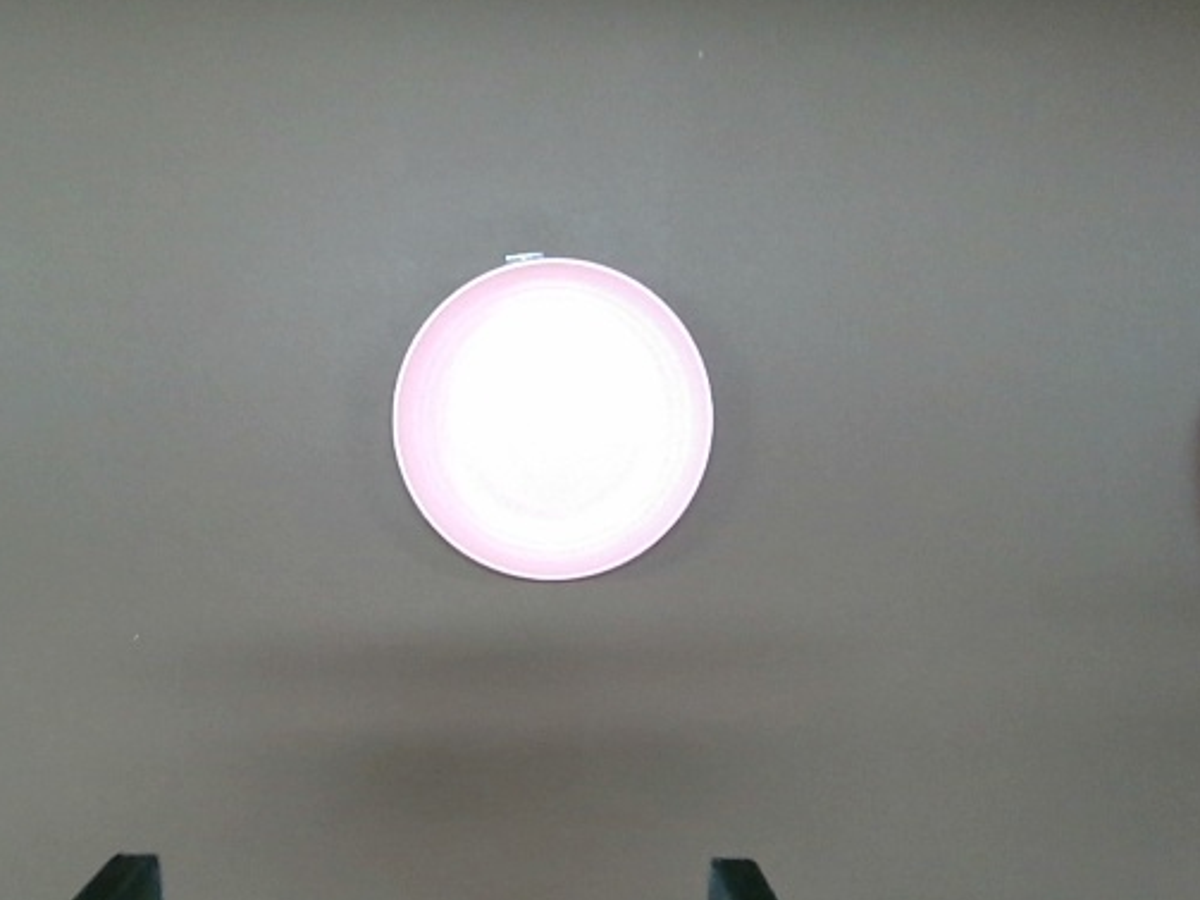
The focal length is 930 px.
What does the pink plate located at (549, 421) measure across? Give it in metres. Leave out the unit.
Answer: 0.198
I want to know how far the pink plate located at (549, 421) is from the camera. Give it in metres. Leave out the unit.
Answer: 0.592
